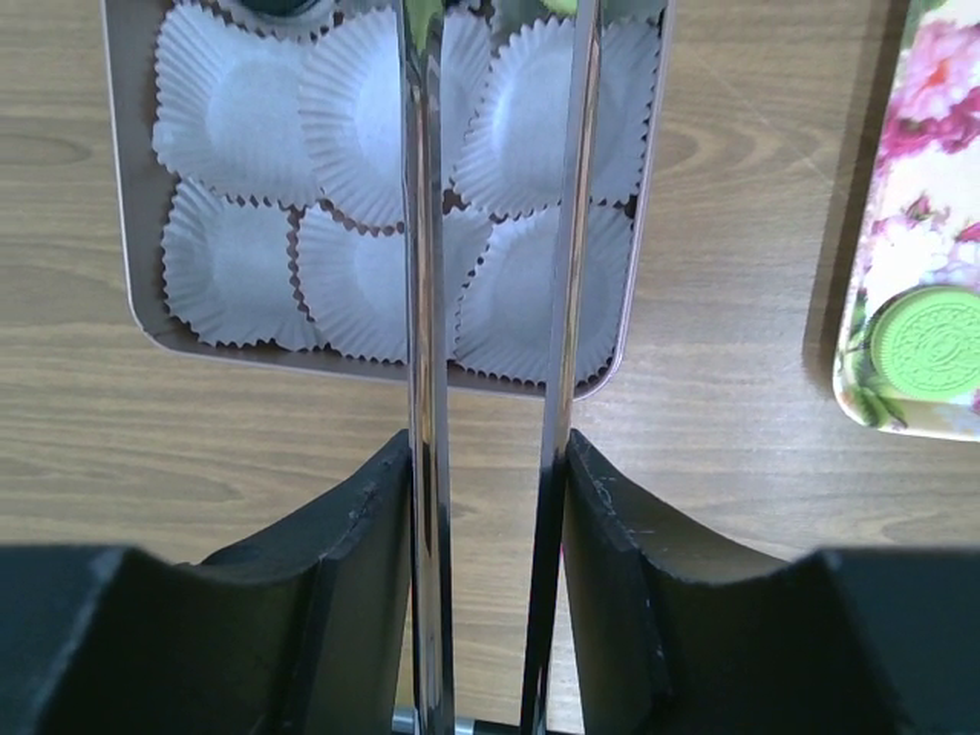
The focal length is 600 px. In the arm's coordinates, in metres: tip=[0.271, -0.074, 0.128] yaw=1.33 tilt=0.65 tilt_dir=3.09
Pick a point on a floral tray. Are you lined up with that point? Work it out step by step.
Floral tray: pixel (921, 230)
Going straight down, the gripper lands at: (526, 355)
Error right in the image ≈ 0.151 m
Error up in the image ≈ 0.049 m
Image right, in the arm's axes = (cos(yaw), sin(yaw)) = (cos(1.33), sin(1.33)) = (0.238, 0.971)
Image up, in the arm's axes = (-sin(yaw), cos(yaw)) = (-0.971, 0.238)
Move = error right × image right + error up × image up = 0.151 × (0.238, 0.971) + 0.049 × (-0.971, 0.238) = (-0.012, 0.158) m
Goal = tip + move = (0.271, -0.074) + (-0.012, 0.158) = (0.259, 0.084) m
Length of the move = √((-0.012)² + 0.158²) = 0.158 m
Lined up (within 0.02 m)? 0.158 ≥ 0.02, so no
